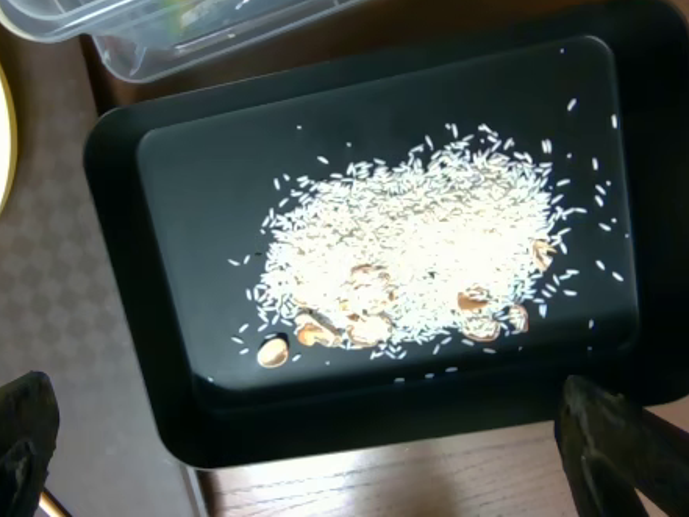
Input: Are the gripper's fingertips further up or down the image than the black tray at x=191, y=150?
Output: down
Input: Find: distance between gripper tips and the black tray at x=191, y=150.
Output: 19.9 centimetres
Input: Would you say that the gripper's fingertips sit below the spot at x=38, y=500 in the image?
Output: no
